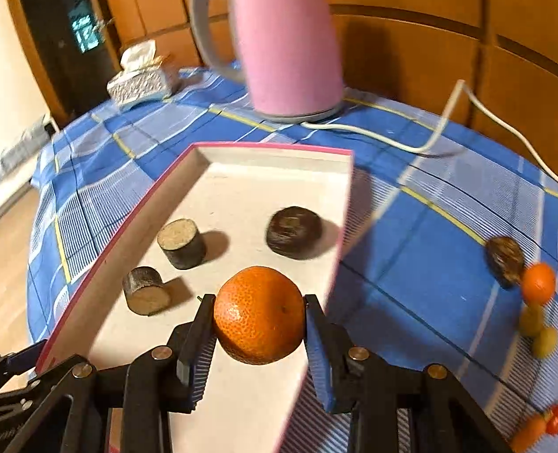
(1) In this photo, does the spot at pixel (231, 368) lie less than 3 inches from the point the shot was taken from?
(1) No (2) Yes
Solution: 1
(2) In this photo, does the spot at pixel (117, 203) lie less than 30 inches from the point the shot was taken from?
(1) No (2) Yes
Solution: 2
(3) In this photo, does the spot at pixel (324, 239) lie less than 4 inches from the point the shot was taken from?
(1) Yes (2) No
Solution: 2
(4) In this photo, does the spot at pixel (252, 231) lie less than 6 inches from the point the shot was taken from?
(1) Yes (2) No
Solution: 2
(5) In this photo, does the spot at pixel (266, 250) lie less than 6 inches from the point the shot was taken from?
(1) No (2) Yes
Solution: 1
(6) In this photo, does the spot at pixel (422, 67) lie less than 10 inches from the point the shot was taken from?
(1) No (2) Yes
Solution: 1
